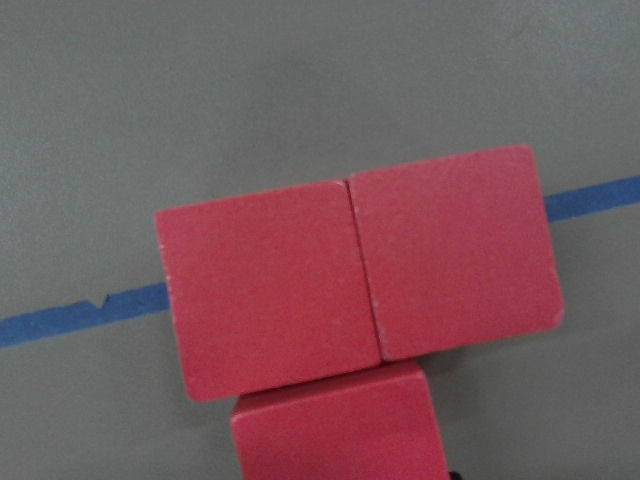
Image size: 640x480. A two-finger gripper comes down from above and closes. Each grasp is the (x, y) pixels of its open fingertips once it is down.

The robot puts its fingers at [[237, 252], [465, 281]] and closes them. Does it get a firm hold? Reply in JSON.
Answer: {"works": false, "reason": "too_narrow"}

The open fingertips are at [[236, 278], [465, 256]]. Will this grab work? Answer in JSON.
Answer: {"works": false, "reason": "too_narrow"}

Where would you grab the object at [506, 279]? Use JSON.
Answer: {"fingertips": [[328, 155], [372, 392]]}

